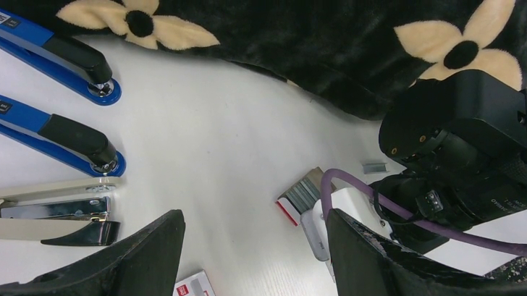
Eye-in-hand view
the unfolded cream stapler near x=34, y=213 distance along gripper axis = 8.5 cm
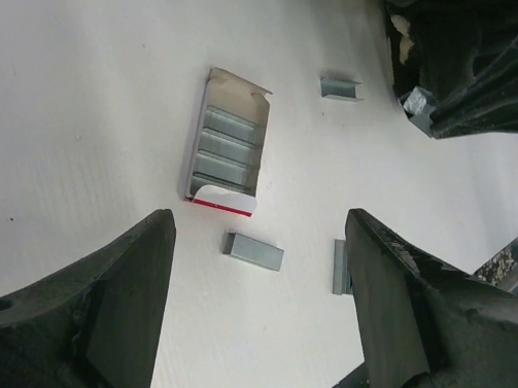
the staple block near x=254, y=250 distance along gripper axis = 4.1 cm
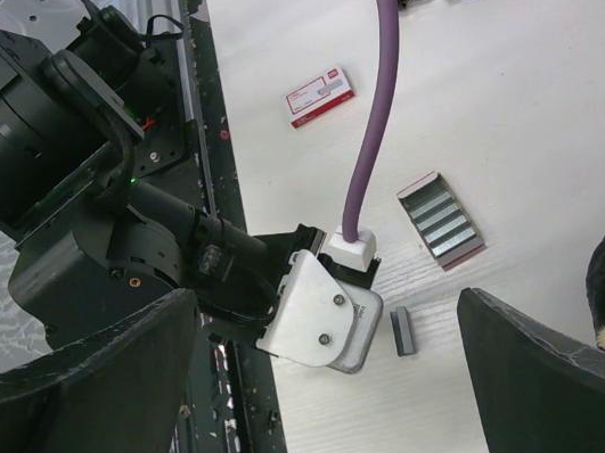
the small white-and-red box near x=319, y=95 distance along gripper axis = 33.5 cm
